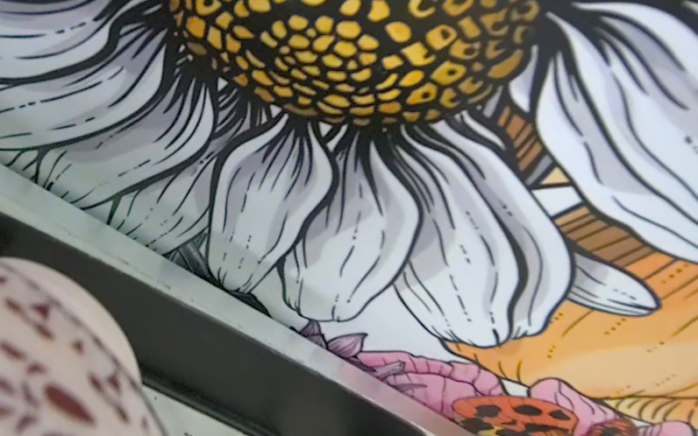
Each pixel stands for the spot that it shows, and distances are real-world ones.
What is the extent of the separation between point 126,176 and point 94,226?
0.031 metres

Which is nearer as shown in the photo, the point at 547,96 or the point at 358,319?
the point at 547,96

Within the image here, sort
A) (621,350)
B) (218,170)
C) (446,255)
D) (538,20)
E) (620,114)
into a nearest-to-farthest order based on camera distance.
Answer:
(538,20), (620,114), (218,170), (446,255), (621,350)

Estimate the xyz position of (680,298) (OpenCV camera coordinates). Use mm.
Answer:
(109, 26, 245)

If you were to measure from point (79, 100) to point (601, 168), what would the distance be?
17.3 cm

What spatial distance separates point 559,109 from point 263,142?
0.089m

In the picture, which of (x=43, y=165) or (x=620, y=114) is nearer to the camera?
(x=620, y=114)

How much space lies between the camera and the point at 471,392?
0.317 meters

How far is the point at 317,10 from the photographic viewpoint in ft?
0.555

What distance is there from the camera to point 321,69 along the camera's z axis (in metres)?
0.183

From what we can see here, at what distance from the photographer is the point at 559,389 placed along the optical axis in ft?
0.994

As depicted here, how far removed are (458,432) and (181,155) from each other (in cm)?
20.5

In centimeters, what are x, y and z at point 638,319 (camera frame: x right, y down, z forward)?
(10.1, 3.5, 25.7)

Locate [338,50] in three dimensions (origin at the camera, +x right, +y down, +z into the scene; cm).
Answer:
(-0.5, -4.6, 17.8)

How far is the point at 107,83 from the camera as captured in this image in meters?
0.192

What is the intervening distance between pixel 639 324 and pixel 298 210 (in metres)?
0.133

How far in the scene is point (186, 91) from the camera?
19.3 cm

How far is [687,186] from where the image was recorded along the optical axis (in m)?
0.207

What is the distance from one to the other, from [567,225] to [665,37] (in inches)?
2.72

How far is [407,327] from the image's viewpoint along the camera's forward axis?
0.282m

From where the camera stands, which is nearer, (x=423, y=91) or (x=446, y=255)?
(x=423, y=91)

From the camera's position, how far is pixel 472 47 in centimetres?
17.6

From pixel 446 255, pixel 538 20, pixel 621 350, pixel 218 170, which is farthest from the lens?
pixel 621 350
